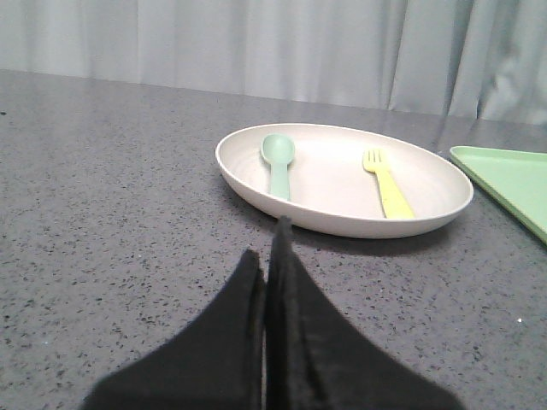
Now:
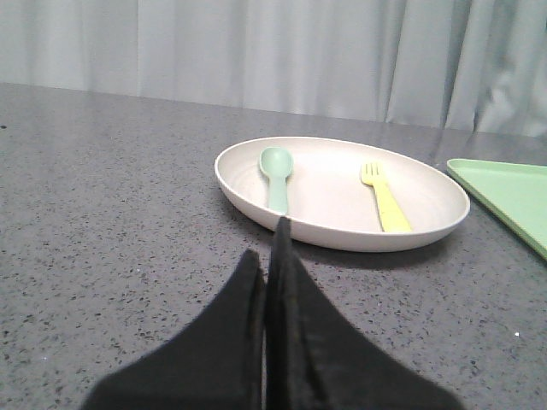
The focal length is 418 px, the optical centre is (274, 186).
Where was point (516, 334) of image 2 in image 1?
[519, 320]
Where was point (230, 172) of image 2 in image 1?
[231, 158]
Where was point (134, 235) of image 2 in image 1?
[135, 221]
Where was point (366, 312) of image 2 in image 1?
[368, 298]
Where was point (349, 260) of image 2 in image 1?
[352, 246]
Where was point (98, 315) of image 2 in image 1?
[99, 300]
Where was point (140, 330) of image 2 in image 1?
[141, 315]
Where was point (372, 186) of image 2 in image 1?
[374, 173]
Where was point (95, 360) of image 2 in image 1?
[96, 344]
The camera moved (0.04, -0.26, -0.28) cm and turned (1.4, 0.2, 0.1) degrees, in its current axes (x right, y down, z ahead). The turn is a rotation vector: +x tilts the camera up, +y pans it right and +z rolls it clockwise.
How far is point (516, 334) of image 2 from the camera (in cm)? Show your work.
Same point in image 1: (519, 320)
Lens distortion: small
Corrected for the turn = (519, 320) rotated by (-1.4, -0.2, -0.1) degrees = (519, 331)
Shift in x = 519 - 516 = 3 px, too small to triangulate
Depth ≈ 25.0 cm
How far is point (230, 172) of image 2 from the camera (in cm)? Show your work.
Same point in image 1: (231, 158)
Lens distortion: small
Corrected for the turn = (231, 158) rotated by (-1.4, -0.2, -0.1) degrees = (230, 168)
Shift in y = 168 - 172 = -4 px, too small to triangulate
Depth ≈ 39.5 cm
